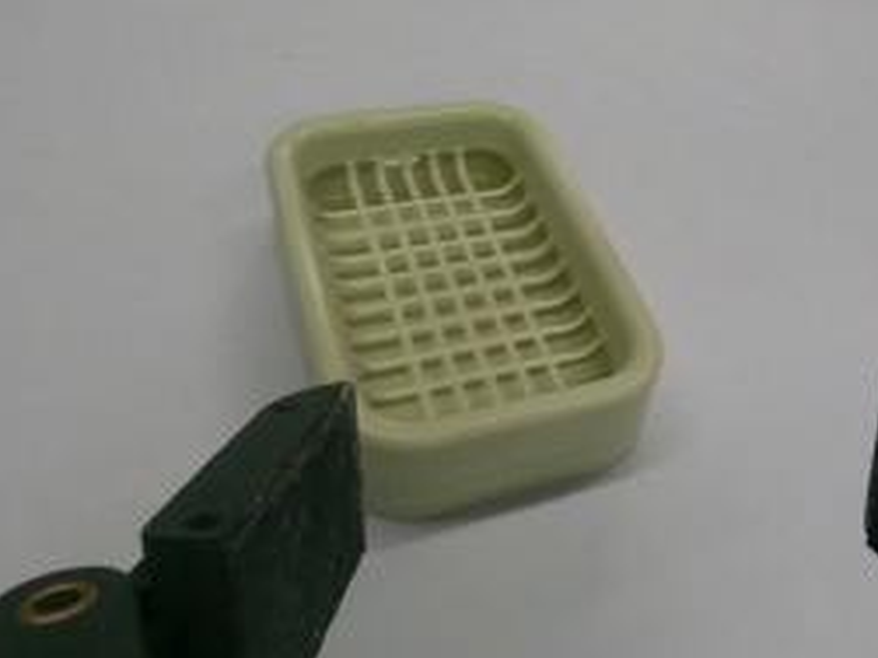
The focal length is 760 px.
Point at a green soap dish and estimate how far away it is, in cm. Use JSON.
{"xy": [473, 313], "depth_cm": 22.1}
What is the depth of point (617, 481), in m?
0.21
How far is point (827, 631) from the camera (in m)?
0.19
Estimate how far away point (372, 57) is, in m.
0.31
